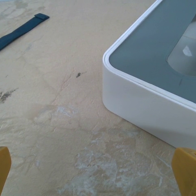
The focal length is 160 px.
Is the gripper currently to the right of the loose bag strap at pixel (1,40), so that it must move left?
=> yes
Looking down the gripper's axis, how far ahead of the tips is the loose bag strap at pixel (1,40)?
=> about 0.202 m
